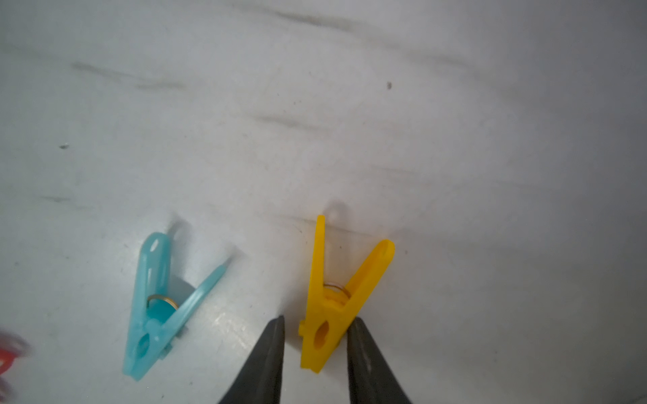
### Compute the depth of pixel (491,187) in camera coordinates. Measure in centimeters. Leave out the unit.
8.8

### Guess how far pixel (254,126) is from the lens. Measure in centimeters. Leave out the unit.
8.9

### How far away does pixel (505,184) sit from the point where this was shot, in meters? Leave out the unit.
0.088

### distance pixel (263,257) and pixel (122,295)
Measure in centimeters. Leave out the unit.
6.5

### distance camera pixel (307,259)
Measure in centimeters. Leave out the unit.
9.3

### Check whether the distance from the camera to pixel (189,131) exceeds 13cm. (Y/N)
N

